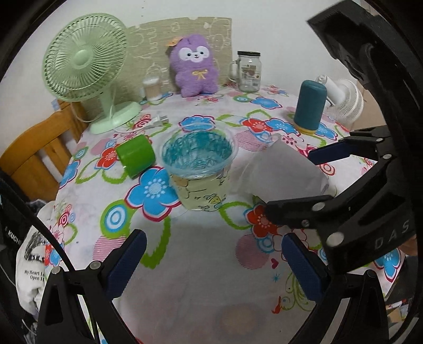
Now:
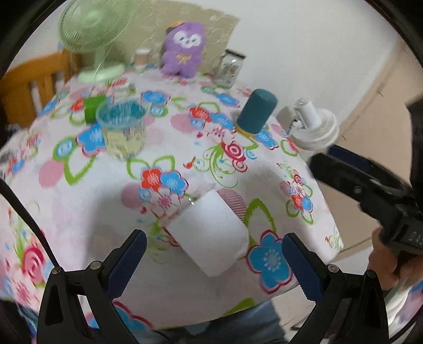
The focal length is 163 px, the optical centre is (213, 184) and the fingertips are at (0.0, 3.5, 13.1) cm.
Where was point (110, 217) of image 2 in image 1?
[236, 291]
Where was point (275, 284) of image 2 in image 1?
[394, 271]
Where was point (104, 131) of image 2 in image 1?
[178, 180]
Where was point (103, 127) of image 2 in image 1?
[174, 175]
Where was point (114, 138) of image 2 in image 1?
[199, 187]
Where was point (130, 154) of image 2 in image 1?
[223, 200]
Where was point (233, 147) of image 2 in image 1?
[310, 151]
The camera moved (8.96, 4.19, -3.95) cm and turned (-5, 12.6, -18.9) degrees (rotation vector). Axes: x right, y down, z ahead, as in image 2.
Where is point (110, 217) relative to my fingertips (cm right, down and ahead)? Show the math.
In image 1: (236, 291)
Lens distortion: too large to triangulate
Depth by eye ≈ 16.9 cm
Right of the camera ≈ -12.6 cm
Down from the camera ≈ 4.0 cm
From the fingertips = (right, down, depth) − fingertips = (-12.6, 4.0, 16.9) − (0.0, 3.5, 13.1) = (-12.6, 0.5, 3.8) cm
Between the fingers? no
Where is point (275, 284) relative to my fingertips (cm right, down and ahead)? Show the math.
In image 1: (394, 271)
Lens distortion: too large to triangulate
Depth by eye ≈ 18.7 cm
Right of the camera ≈ 8.9 cm
Down from the camera ≈ 14.2 cm
From the fingertips = (right, down, depth) − fingertips = (8.9, 14.2, 18.7) − (0.0, 3.5, 13.1) = (8.9, 10.7, 5.6) cm
Between the fingers? no
